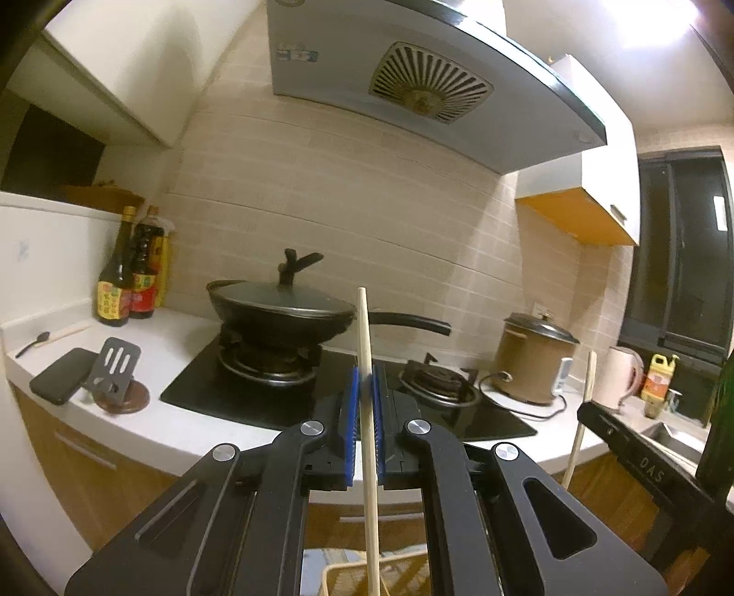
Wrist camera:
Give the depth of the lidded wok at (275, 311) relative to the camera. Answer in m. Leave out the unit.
0.429
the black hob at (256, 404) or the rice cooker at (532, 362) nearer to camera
black hob
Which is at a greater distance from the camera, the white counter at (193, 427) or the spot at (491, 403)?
spot at (491, 403)
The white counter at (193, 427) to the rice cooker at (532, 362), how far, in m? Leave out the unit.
0.815
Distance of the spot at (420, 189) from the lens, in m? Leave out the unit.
0.870
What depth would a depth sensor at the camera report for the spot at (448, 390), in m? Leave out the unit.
0.627
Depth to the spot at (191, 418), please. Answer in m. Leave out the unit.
0.307
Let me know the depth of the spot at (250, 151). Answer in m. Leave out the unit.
0.724
